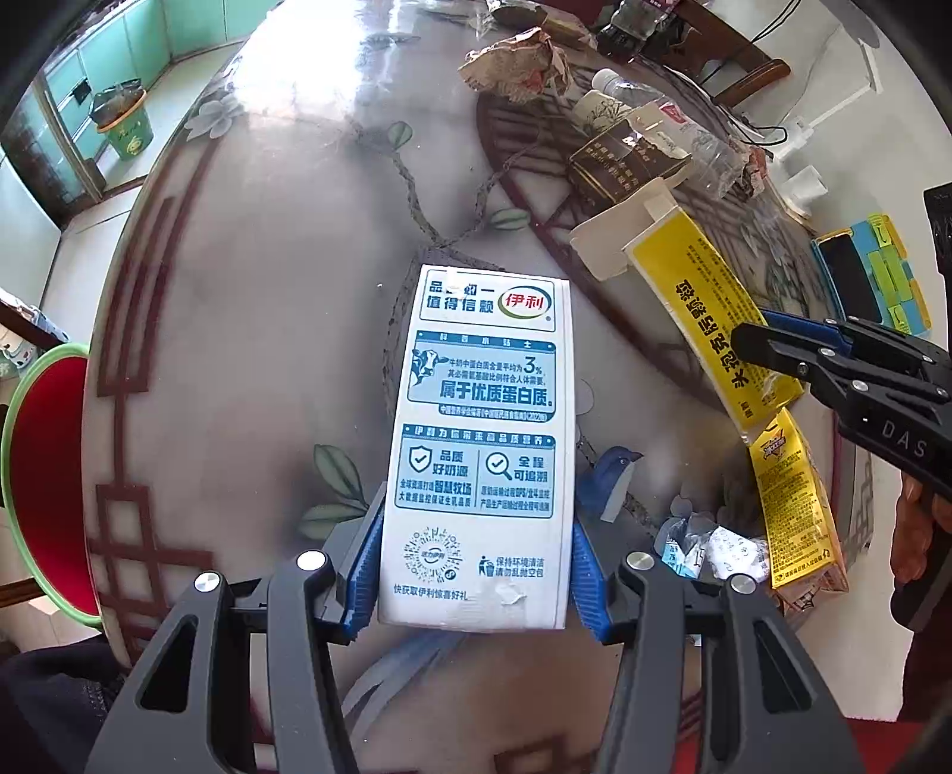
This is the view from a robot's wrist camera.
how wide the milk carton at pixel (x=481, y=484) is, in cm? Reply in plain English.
From the image, the width of the milk carton at pixel (x=481, y=484) is estimated at 4.9 centimetres.
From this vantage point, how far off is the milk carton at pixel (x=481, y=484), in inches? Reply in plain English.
From the viewpoint of this photo, the milk carton at pixel (x=481, y=484) is 3.7 inches away.
